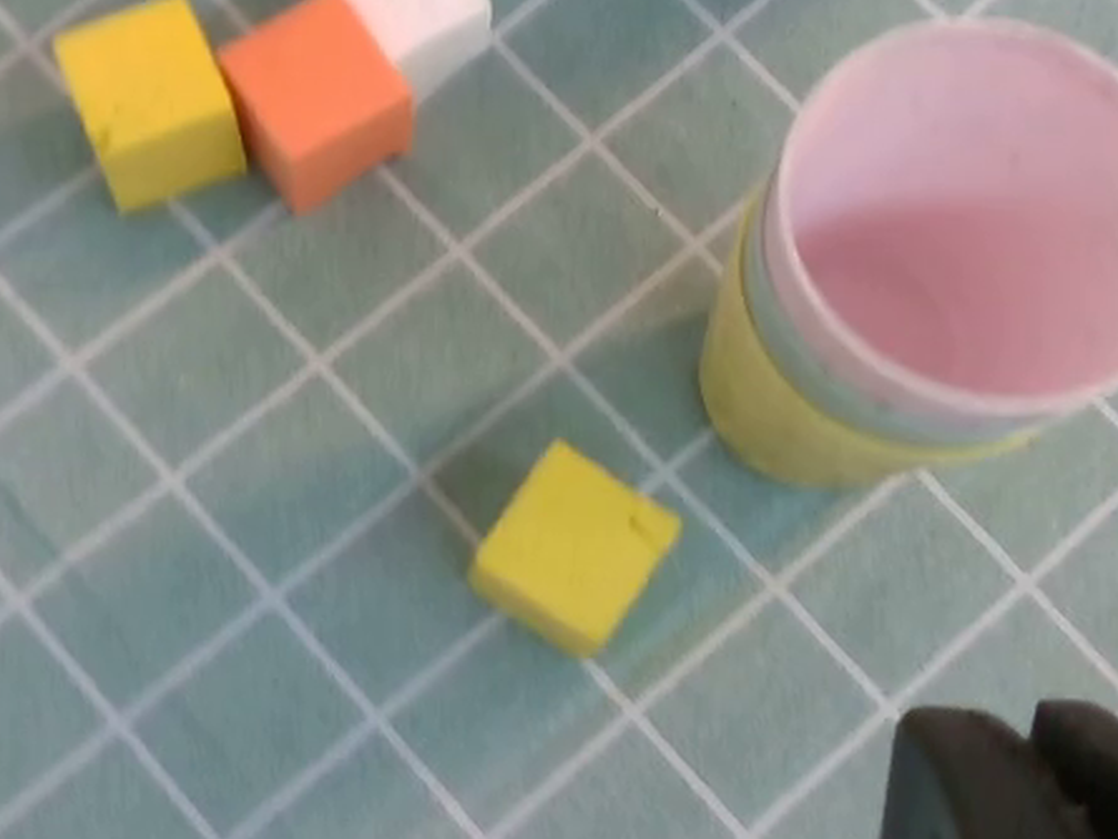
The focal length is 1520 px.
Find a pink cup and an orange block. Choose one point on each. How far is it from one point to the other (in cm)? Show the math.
Pink cup: pixel (983, 254), depth ≈ 33.9 cm
Orange block: pixel (325, 104), depth ≈ 36.5 cm
Difference in the image plane ≈ 15.2 cm
Depth difference = 36.5 - 33.9 = 2.6 cm
Distance = √(difference in the image plane² + depth difference²) = √(15.2² + 2.6²) = 15.4 cm
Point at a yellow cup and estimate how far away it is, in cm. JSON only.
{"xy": [765, 418], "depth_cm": 33.4}
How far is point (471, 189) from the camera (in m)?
0.399
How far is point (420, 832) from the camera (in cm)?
35.8
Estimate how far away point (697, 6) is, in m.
0.415
